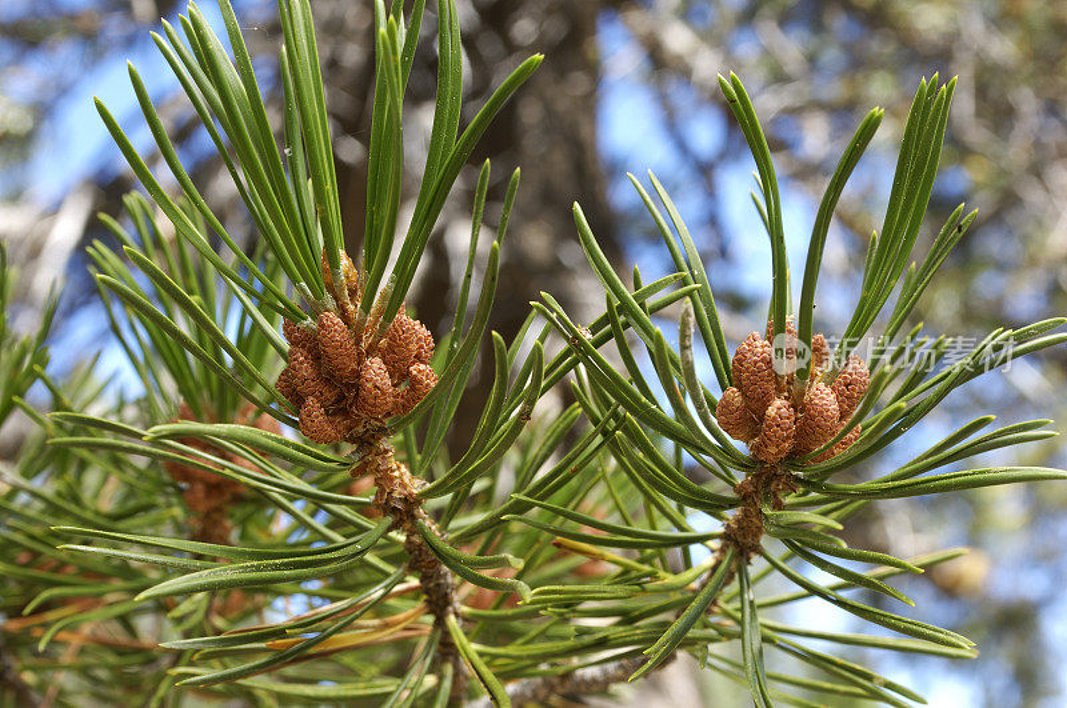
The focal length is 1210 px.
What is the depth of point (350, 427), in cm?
22.6
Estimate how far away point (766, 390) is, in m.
0.219
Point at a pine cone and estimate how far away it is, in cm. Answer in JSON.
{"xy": [755, 374], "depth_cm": 21.9}
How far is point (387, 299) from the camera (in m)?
0.223
